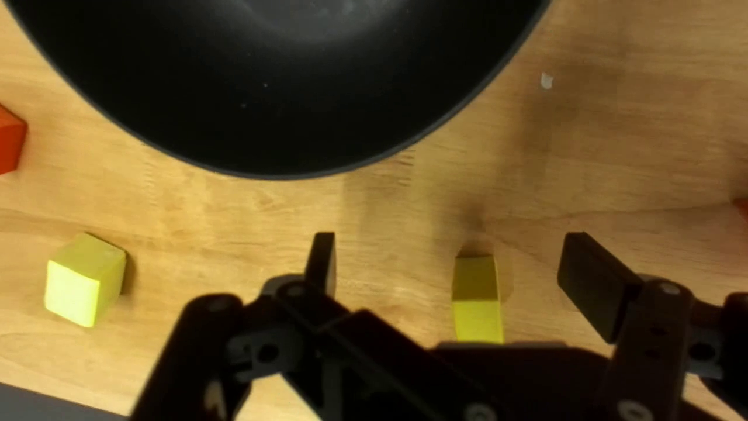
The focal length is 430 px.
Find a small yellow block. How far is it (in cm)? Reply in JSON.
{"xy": [86, 264], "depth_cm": 22.2}
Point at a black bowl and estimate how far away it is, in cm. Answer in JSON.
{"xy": [271, 88], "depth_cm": 17.2}
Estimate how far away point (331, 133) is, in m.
0.14
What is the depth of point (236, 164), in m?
0.14
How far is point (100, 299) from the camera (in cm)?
22.6
